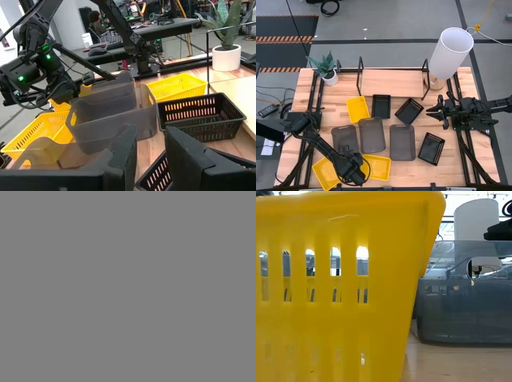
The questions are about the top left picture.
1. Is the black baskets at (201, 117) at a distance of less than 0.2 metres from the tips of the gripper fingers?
No.
